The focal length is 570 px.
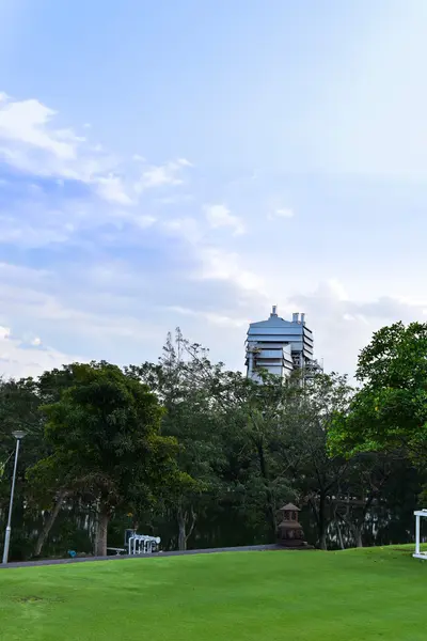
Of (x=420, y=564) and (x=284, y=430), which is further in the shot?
(x=284, y=430)

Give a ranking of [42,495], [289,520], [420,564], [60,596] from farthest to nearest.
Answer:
1. [42,495]
2. [289,520]
3. [420,564]
4. [60,596]

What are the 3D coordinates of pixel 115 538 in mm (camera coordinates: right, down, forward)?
(-4941, 11043, 28734)

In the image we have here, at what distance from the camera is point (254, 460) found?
30344 mm

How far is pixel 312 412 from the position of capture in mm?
28828

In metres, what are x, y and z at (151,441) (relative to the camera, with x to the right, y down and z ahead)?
(-2.14, 4.14, 19.42)

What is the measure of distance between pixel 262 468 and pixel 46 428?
12.6 metres

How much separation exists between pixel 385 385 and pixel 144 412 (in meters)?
9.45

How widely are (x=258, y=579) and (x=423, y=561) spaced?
4805 millimetres

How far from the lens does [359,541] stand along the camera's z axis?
2950 cm

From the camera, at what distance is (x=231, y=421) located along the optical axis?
30.5m

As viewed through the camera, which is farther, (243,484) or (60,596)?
(243,484)

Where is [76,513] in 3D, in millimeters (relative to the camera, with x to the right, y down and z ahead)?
(-9999, 14046, 41406)

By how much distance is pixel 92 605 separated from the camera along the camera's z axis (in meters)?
6.85

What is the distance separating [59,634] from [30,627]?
0.43 m

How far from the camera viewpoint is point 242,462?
1261 inches

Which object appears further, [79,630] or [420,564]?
[420,564]

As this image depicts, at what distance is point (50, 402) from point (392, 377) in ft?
76.3

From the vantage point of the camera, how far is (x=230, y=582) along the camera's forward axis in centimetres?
878

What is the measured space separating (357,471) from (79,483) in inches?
663

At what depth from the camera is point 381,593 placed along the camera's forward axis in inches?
321

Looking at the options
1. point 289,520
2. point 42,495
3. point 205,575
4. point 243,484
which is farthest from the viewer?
point 243,484

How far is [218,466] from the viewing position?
29422mm
